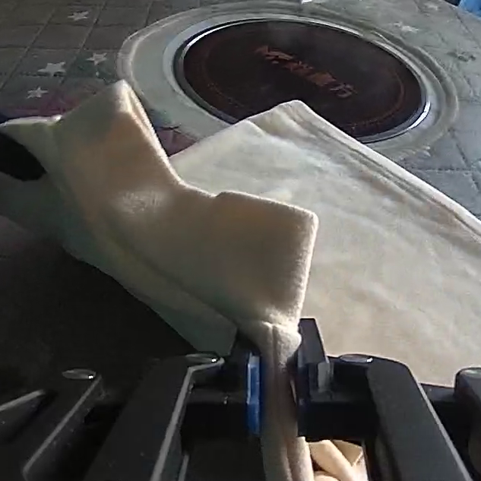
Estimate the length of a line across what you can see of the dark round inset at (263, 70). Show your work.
Physical size ~ 24.5 cm
Endpoints: (175, 58), (424, 93)
Apparent size = sqrt((424 - 175)**2 + (93 - 58)**2) = 251 px
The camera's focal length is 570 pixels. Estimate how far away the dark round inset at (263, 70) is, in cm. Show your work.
Depth = focal length * physical size / apparent size = 570 * 24.5 / 251 = 55.6 cm
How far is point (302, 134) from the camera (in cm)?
43.6
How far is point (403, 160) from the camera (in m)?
0.442
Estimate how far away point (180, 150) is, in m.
0.417
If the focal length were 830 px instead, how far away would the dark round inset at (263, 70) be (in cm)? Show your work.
Depth = focal length * physical size / apparent size = 830 * 24.5 / 251 = 81.0 cm
